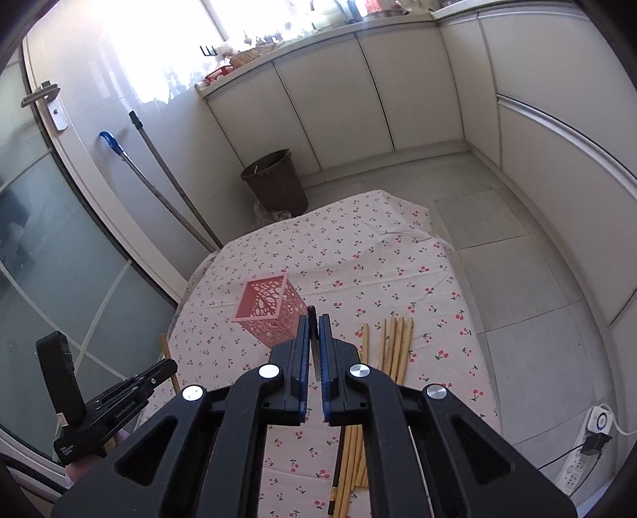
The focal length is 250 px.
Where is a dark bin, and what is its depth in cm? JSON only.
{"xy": [270, 177], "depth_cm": 99.9}
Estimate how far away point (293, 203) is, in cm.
111.8
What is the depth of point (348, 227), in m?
0.522
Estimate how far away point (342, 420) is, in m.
0.066
